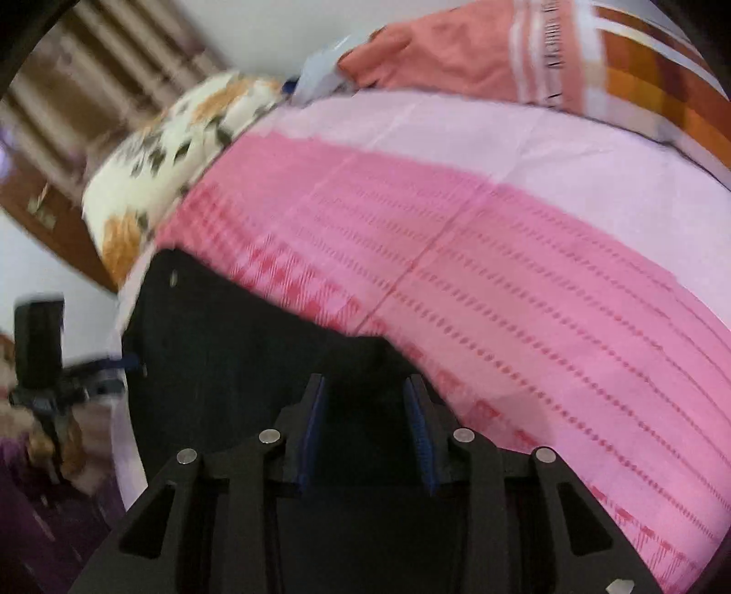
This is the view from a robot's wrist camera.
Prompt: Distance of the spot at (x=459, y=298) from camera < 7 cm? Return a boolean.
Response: false

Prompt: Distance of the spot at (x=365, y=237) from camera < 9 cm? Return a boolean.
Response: false

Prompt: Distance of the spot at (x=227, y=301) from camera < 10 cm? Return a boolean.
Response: false

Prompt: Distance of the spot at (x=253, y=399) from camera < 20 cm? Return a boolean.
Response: true

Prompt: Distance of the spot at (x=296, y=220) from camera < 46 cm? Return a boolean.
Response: true

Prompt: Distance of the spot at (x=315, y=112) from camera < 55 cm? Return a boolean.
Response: true

